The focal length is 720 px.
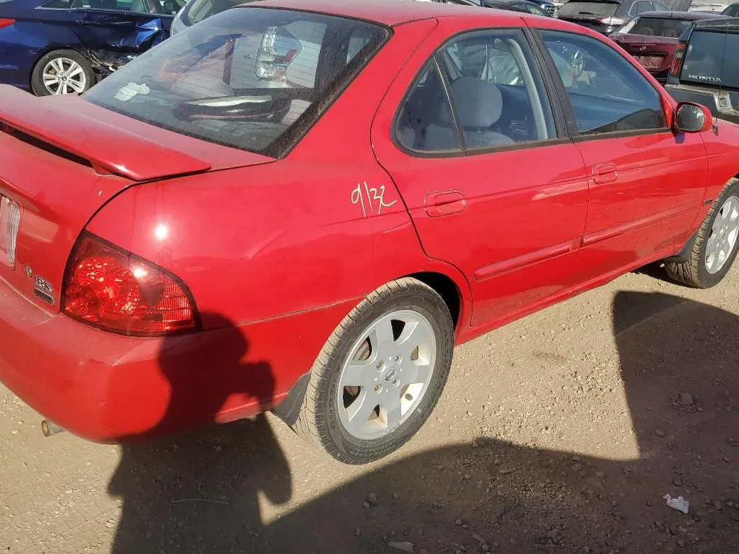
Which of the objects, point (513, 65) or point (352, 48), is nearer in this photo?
point (352, 48)

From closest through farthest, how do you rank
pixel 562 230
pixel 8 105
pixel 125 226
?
1. pixel 125 226
2. pixel 8 105
3. pixel 562 230

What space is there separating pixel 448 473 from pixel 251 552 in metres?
0.82

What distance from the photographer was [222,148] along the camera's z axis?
2302 millimetres

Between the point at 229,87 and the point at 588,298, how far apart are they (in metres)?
2.60

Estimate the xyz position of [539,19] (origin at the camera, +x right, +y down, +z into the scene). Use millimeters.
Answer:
(786, -1188, 3272)

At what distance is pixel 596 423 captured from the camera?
3131 mm

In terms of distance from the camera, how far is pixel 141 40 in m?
8.84

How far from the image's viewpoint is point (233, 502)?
100 inches

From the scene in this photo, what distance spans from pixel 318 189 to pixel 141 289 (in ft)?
2.05

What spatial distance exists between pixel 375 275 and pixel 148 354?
0.79 meters

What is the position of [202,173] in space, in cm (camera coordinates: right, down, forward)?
(-49, -30, 211)

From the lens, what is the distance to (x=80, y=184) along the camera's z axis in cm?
205

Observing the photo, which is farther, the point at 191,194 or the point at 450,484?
the point at 450,484

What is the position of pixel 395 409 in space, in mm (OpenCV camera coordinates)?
(101, 516, 2822)

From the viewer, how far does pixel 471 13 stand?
2.99 meters

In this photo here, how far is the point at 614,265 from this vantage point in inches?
144

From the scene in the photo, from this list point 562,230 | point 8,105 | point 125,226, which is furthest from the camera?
point 562,230

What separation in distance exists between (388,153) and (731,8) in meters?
17.4

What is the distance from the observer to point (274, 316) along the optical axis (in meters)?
2.20

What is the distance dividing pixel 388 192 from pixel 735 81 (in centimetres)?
568

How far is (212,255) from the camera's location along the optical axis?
203 cm

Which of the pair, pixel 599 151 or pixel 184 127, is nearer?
pixel 184 127
